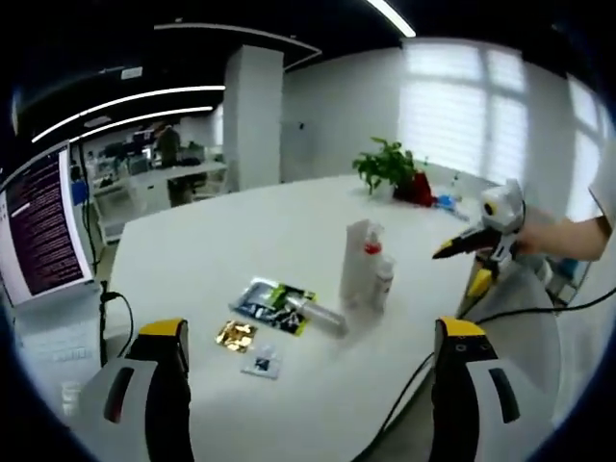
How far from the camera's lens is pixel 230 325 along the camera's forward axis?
0.339 metres

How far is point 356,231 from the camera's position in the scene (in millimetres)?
332

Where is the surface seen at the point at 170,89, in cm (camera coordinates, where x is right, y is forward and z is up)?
(-319.8, 294.8, 316.5)

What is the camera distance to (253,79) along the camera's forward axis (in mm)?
2263

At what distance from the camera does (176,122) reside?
4.599 m

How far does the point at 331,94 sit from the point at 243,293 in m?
3.346

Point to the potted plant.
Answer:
[389, 166]

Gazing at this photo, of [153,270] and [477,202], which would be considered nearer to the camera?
[153,270]

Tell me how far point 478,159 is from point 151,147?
604.6 cm

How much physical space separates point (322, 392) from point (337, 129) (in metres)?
3.282

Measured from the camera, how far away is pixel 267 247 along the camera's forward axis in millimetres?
607

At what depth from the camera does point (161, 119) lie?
4194 mm

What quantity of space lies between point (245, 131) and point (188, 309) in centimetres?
279.3

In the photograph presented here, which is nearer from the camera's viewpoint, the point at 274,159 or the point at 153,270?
the point at 153,270

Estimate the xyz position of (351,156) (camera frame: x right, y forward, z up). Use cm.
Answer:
(60.0, 290.7, 110.7)

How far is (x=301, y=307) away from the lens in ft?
1.193

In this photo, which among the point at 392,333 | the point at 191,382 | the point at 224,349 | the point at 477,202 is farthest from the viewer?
the point at 477,202

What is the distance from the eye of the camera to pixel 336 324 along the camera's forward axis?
340mm
